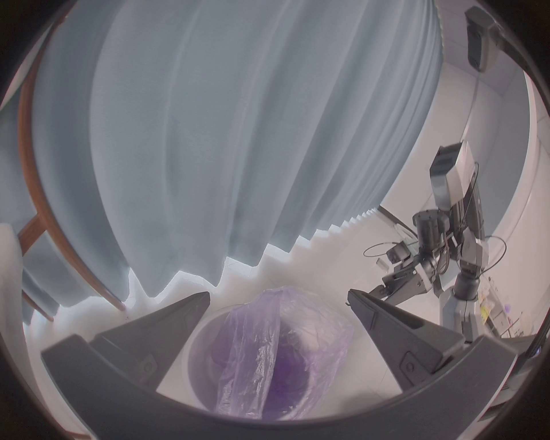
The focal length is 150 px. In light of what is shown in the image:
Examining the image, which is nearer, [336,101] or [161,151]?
[161,151]

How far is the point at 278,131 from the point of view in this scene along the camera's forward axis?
11.68 inches

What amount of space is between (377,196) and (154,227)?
1.907 m

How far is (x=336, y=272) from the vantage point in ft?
2.543

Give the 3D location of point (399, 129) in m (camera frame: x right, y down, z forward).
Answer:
(0.850, -0.625, 0.730)

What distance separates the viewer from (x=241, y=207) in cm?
41.3

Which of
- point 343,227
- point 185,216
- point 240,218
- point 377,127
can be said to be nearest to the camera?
point 185,216

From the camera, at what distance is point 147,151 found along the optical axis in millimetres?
191

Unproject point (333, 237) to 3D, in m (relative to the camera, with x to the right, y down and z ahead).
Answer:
(0.426, 0.128, 1.044)

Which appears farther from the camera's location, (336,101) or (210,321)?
(336,101)

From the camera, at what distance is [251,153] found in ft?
1.076

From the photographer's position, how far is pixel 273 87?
243mm

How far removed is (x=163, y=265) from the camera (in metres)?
0.367

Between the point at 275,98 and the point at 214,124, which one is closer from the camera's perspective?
the point at 214,124

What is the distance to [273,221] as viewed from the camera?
1.453ft

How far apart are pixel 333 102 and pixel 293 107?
0.640ft

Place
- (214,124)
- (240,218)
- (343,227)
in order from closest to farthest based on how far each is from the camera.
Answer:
(214,124), (240,218), (343,227)

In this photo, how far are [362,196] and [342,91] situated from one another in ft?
3.126

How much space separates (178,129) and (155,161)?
0.246 feet

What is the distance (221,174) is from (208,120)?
95 mm

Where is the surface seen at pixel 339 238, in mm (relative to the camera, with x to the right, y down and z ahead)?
(480, 135, 1057)

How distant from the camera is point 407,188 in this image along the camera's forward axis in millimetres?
1623

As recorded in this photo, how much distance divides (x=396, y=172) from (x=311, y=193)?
175.4cm
